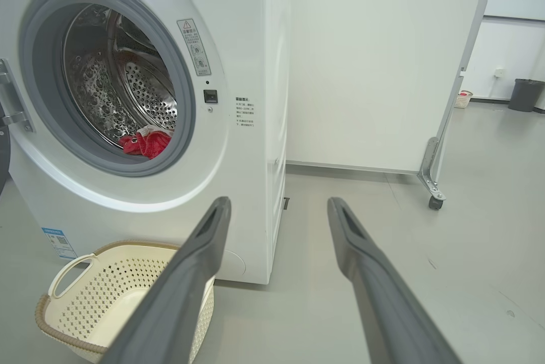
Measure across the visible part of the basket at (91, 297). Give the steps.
True size ≈ 23.4 cm
Opposite edges: (61, 342), (132, 240)
Size in pixels = √((132 − 61)² + (342 − 240)²) = 124 px
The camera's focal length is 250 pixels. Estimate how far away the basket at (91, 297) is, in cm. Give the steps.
Distance from the camera = focal length × true size ÷ size in pixels = 250 × 23.4 ÷ 124 = 47.2 cm
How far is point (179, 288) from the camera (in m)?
0.067
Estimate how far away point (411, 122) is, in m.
0.937
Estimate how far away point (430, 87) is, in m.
0.865
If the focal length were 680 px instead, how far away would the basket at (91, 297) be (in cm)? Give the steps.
Distance from the camera = focal length × true size ÷ size in pixels = 680 × 23.4 ÷ 124 = 128.3 cm
